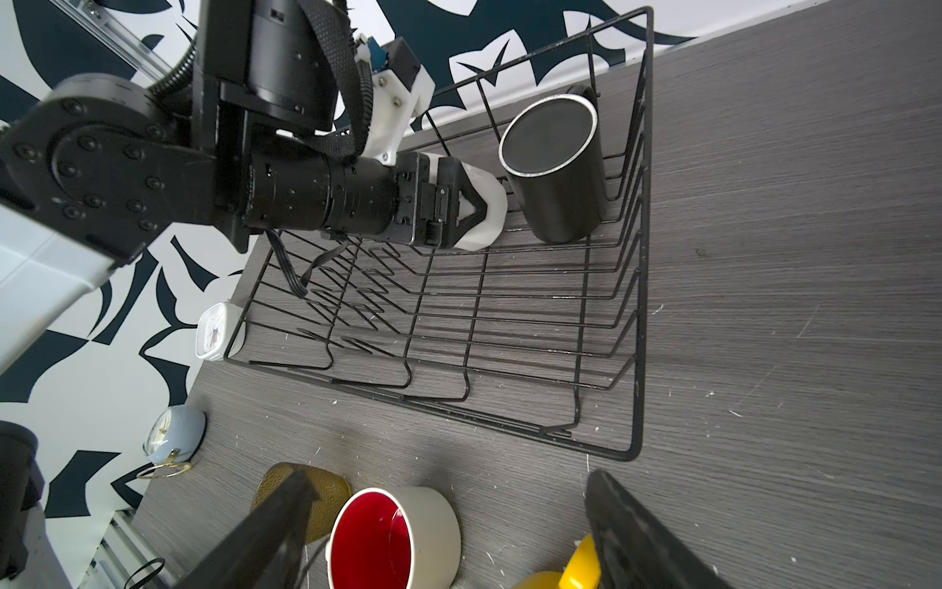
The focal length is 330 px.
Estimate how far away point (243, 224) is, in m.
0.20
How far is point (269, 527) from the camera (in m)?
0.07
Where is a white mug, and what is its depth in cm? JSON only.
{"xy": [491, 227], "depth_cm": 34.0}
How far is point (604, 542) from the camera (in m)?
0.08
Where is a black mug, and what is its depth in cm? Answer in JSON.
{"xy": [561, 199], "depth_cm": 28.0}
